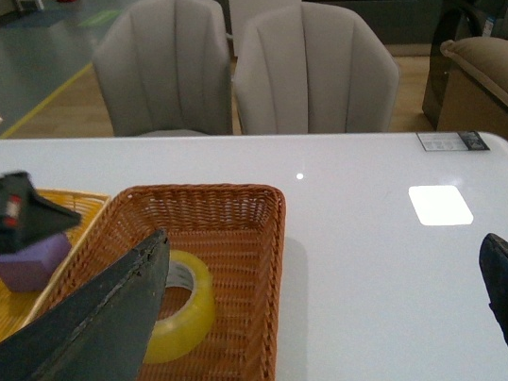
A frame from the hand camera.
Q: Find the distance between the tape at (178,333) and the camera. No need to be exact.
A: 36 cm
Q: In the robot's wrist image, does the tool tip move up or down to aim at the tape at (178,333)?
A: down
Q: Should the end effector go left or right so it's aligned with the tape at (178,333)?
A: left
